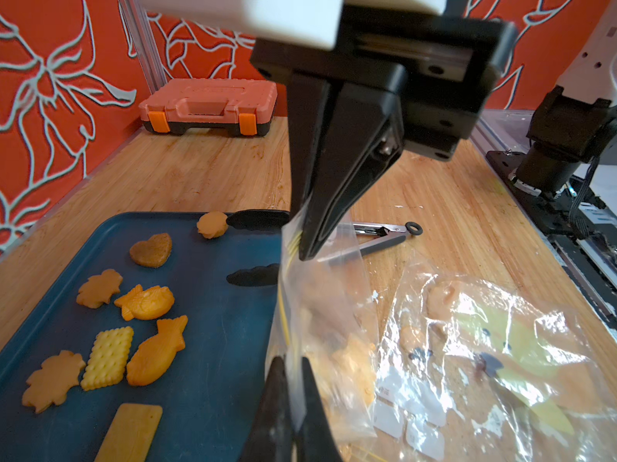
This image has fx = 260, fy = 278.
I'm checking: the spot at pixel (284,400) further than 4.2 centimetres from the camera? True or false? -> True
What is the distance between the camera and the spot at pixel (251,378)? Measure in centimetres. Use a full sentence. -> The spot at pixel (251,378) appears at a camera distance of 23.2 centimetres.
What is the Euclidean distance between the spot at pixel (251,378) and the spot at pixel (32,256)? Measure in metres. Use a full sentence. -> The estimated distance from the spot at pixel (32,256) to the spot at pixel (251,378) is 0.335 metres.
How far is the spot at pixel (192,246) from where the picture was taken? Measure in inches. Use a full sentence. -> From the viewpoint of this photo, the spot at pixel (192,246) is 13.2 inches away.
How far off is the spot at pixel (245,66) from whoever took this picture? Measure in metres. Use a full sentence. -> In camera coordinates, the spot at pixel (245,66) has a depth of 0.635 metres.
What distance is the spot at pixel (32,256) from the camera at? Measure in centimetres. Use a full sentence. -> The z-distance from the camera to the spot at pixel (32,256) is 32.0 centimetres.
